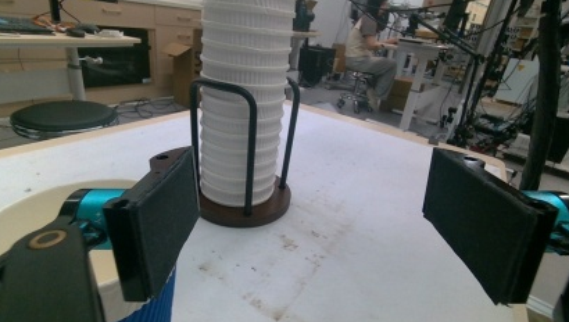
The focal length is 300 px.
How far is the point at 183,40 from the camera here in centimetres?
281.2

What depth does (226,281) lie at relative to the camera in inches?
8.79

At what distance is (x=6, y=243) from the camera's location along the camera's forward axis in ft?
0.410

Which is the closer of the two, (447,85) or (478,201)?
(478,201)

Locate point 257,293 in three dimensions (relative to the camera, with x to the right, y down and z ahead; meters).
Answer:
(-0.020, 0.095, 0.216)

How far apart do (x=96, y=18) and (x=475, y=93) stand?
263.3 cm

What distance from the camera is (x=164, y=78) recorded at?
2.772m

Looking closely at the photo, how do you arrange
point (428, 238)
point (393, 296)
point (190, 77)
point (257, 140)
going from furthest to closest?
point (190, 77) > point (428, 238) > point (257, 140) > point (393, 296)

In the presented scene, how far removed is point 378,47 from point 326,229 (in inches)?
114.44

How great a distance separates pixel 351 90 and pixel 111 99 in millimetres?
2591

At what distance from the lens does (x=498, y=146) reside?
8.592 ft

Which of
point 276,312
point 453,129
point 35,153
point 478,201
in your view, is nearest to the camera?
point 478,201

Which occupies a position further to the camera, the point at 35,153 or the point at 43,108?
the point at 43,108

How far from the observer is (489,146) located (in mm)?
2632

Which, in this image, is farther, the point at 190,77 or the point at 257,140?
the point at 190,77

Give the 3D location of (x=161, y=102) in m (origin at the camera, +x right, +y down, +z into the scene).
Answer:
(-1.104, -0.531, 2.701)

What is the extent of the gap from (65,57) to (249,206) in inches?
84.96

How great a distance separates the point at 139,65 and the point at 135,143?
2.519 m

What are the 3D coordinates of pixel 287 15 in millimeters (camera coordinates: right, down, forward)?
(3, -114, 236)

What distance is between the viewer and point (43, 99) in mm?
1660

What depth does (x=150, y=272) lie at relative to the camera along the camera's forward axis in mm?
66

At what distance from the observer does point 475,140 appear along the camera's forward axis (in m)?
2.598

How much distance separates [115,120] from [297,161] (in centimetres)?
97.1
